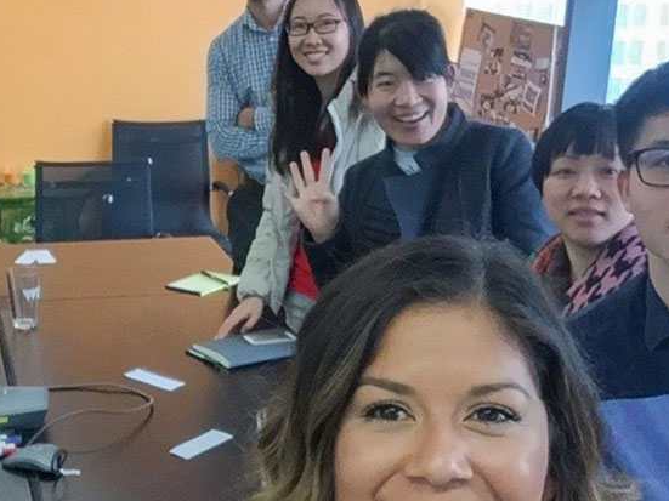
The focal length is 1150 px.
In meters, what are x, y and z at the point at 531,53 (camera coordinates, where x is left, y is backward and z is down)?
(-0.73, -4.41, -0.73)

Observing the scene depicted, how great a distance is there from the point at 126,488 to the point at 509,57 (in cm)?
298

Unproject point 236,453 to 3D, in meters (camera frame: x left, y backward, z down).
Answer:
(0.19, -2.18, 0.39)

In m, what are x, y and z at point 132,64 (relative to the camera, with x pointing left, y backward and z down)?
(0.97, -5.53, -0.90)

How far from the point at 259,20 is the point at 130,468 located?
2.37 m

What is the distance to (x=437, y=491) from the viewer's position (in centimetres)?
106

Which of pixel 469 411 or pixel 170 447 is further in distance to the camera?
pixel 170 447

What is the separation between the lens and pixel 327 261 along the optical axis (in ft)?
9.10

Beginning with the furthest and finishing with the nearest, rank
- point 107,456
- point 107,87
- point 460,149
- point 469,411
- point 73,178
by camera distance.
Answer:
point 107,87 → point 73,178 → point 460,149 → point 107,456 → point 469,411

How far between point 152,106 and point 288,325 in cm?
289

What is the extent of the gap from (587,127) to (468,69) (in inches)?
106

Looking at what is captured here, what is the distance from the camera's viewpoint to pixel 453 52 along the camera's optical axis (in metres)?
5.58

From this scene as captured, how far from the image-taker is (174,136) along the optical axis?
545 cm

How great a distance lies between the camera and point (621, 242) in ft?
6.77

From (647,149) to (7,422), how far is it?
1296 millimetres

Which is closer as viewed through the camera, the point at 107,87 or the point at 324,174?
the point at 324,174

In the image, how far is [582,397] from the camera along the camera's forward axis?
1.20 m

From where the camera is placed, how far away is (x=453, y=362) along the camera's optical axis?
1096 mm

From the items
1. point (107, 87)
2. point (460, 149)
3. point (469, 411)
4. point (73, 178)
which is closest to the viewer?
point (469, 411)

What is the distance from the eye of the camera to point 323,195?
109 inches

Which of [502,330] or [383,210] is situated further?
[383,210]

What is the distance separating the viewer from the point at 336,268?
9.06 ft

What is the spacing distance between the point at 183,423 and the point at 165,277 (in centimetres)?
121
